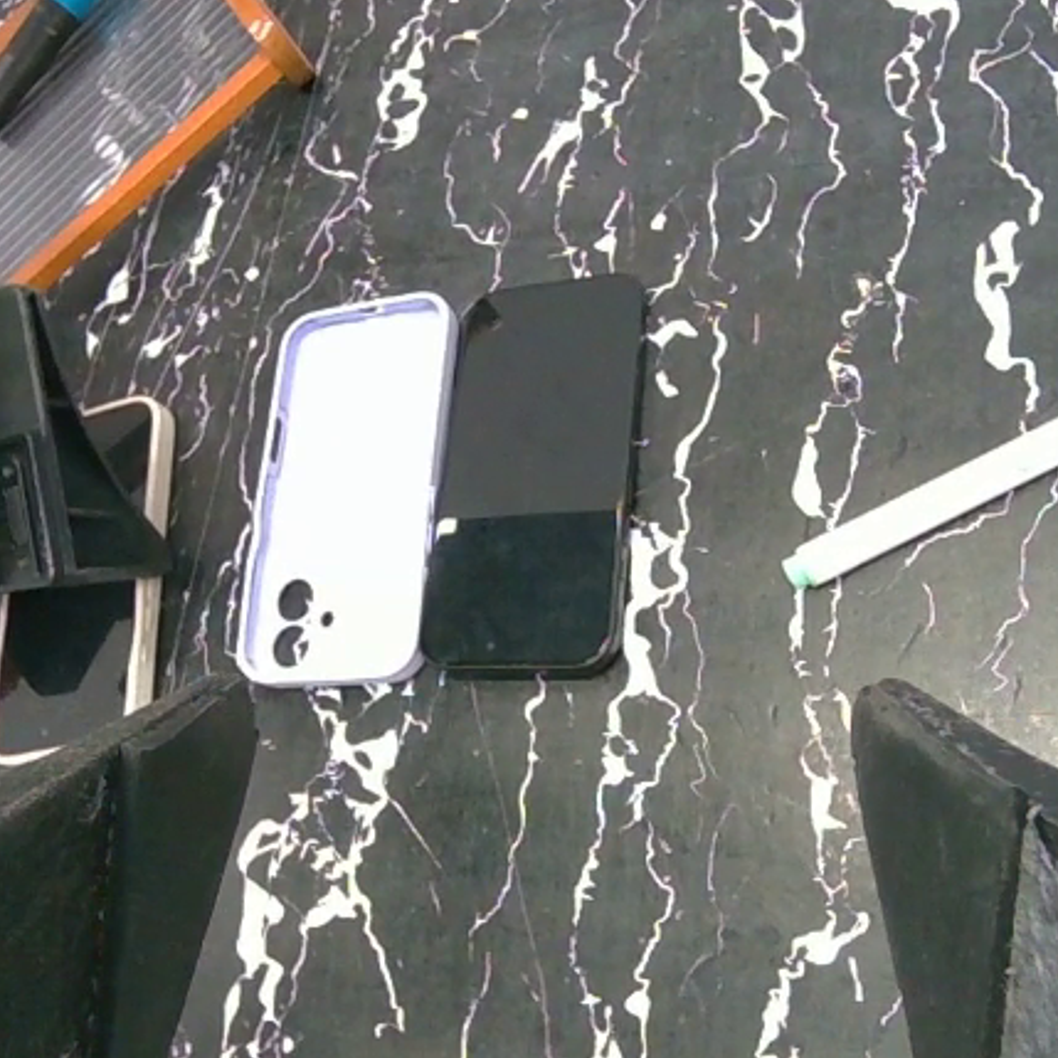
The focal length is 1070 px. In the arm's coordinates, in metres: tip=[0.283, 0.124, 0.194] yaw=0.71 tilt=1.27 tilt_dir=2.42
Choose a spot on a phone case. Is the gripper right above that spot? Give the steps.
Phone case: at (351, 459)
Spot straight below the gripper: (820, 846)
Gap right in the image: about -0.165 m
Gap up in the image: about 0.151 m
Image right, in the arm's axes = (cos(yaw), sin(yaw)) = (cos(0.71), sin(0.71)) = (0.758, 0.652)
Image up, in the arm's axes = (-sin(yaw), cos(yaw)) = (-0.652, 0.758)
Move = gap right * image right + gap up * image up = -0.165 * (0.758, 0.652) + 0.151 * (-0.652, 0.758) = (-0.224, 0.007) m
Goal = tip + move = (0.283, 0.124) + (-0.224, 0.007) = (0.059, 0.131) m
Length of the move = sqrt((-0.224)^2 + 0.007^2) = 0.224 m
Lined up (within 0.02 m)? 0.224 >= 0.02, so no
